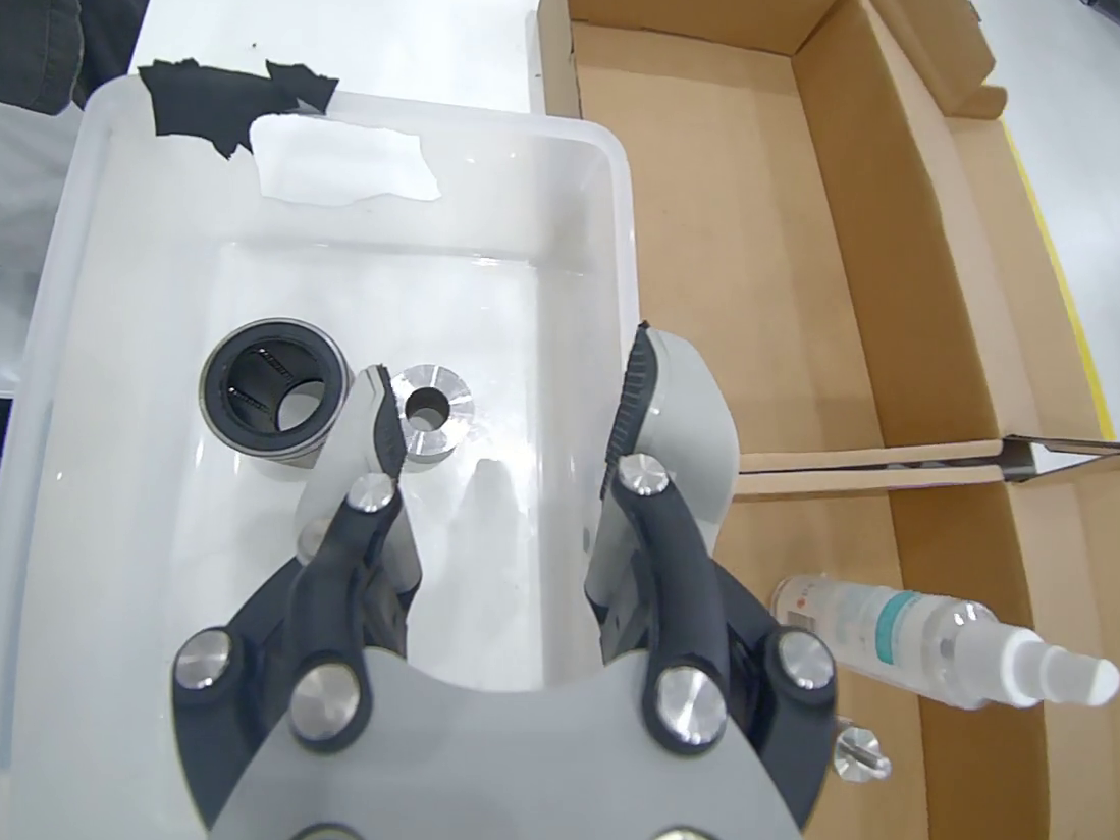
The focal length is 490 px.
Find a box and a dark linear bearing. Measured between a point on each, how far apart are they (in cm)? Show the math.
Box: pixel (838, 228), depth ≈ 33.2 cm
Dark linear bearing: pixel (263, 363), depth ≈ 19.5 cm
Offset in the image plane ≈ 33.5 cm
Depth offset = 33.2 − 19.5 = 13.7 cm
Distance = √(offset in the image plane² + depth offset²) = √(33.5² + 13.7²) = 36.2 cm
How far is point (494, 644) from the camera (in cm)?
23.1
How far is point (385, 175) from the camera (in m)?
0.21
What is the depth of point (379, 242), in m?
0.27
